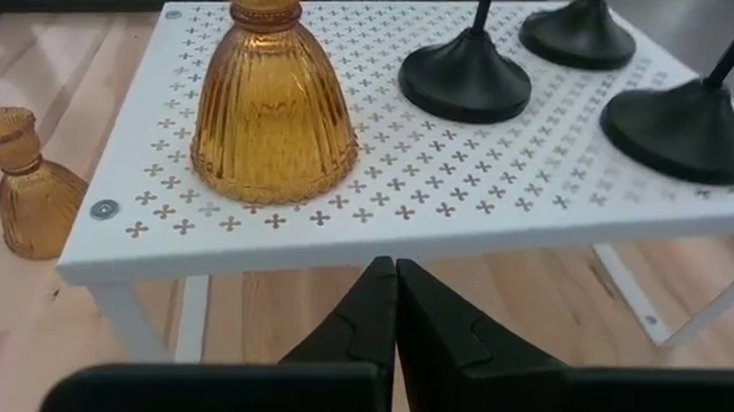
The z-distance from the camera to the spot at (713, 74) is 19.3 centimetres.
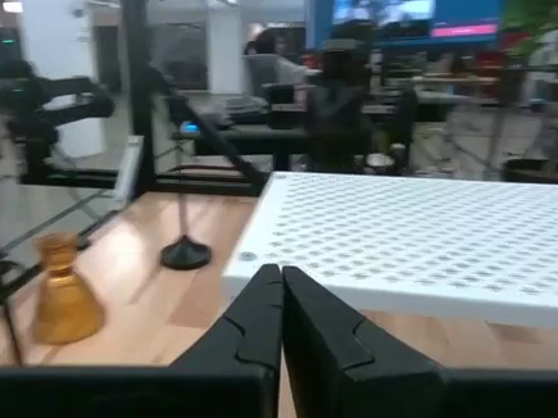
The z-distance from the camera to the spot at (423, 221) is 29.7 centimetres.
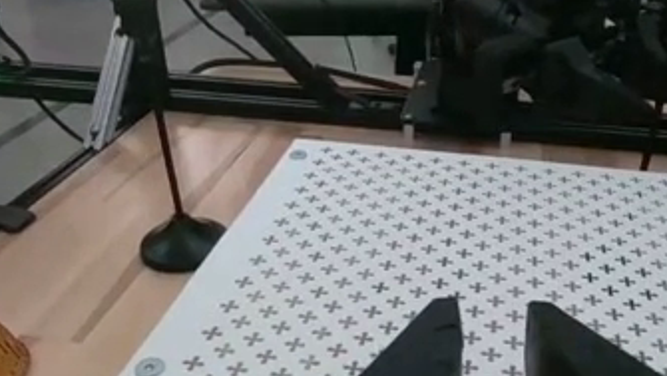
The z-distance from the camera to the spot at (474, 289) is 26.1 centimetres.
